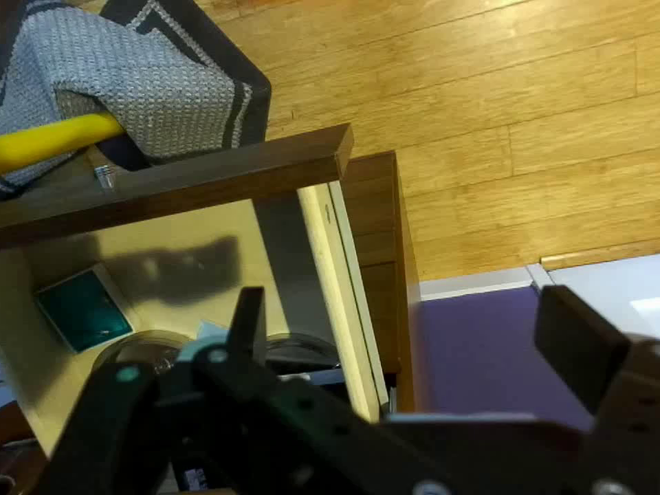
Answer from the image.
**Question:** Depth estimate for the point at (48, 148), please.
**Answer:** 41.0 inches

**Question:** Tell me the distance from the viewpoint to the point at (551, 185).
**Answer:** 53.4 inches

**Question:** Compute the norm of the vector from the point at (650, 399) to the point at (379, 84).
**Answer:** 51.0 inches

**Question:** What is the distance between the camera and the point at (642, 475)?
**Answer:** 2.9 inches

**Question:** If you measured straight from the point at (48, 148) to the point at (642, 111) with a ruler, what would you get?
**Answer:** 54.1 inches

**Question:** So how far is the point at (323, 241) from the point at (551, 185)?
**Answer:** 46.4 inches

